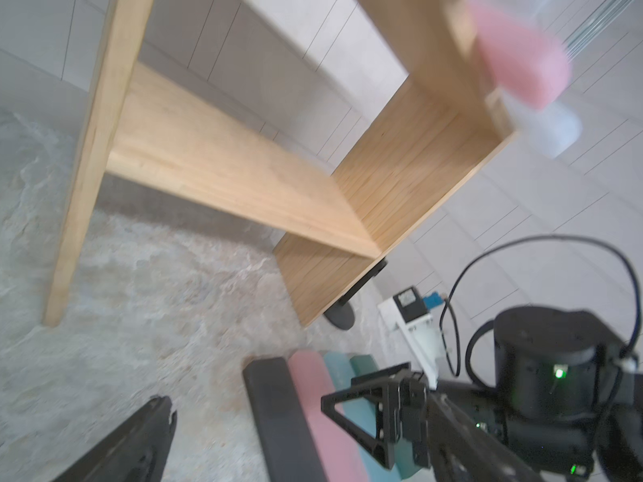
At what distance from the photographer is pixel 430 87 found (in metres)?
0.403

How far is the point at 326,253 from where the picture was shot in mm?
508

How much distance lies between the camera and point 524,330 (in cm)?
21.9

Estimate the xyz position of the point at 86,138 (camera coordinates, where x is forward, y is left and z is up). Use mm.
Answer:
(163, 151, 62)

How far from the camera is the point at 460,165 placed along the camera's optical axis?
0.381m

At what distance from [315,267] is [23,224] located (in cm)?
41.6

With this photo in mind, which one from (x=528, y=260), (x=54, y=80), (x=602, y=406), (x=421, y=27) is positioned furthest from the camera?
(x=528, y=260)

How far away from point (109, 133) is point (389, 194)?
373 mm

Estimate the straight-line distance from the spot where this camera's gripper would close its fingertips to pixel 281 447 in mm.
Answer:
298

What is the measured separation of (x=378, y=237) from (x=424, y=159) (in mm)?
127

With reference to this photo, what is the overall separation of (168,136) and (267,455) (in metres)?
0.346

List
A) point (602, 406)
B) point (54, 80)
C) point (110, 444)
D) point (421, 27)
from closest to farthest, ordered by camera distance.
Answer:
point (110, 444) < point (602, 406) < point (421, 27) < point (54, 80)

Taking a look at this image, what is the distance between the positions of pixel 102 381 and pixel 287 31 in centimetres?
56.3

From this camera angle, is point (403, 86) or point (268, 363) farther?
point (403, 86)

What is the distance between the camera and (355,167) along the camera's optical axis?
1.644ft

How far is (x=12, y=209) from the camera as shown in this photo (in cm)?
29.8

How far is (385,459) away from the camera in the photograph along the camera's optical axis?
23.1cm

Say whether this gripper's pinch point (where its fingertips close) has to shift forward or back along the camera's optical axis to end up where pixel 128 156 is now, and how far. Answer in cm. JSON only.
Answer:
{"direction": "forward", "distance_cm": 9.2}

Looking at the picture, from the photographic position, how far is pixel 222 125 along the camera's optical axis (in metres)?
0.337

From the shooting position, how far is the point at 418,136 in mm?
427

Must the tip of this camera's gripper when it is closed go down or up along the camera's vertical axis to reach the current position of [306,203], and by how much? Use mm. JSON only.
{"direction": "up", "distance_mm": 101}

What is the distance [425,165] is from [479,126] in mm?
75

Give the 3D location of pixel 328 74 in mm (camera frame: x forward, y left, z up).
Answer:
(566, -12, 316)

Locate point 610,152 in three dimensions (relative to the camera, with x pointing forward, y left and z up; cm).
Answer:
(66.2, -63.5, 18.2)

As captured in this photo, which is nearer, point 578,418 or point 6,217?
point 578,418

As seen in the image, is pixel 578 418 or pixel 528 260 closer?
pixel 578 418

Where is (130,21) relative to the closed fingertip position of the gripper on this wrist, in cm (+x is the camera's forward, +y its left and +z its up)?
(4.4, 9.1, 16.1)
